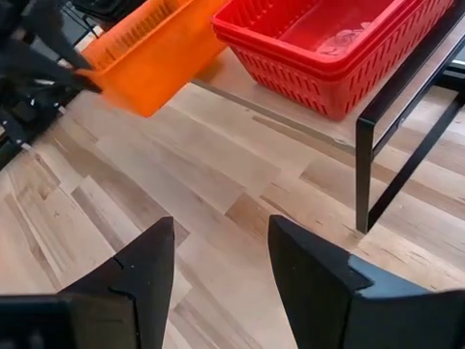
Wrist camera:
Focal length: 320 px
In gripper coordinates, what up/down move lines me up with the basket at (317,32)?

3.0 in up

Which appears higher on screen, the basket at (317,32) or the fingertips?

the basket at (317,32)

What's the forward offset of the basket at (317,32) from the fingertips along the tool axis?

roughly 7.7 in

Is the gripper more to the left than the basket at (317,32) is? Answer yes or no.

yes

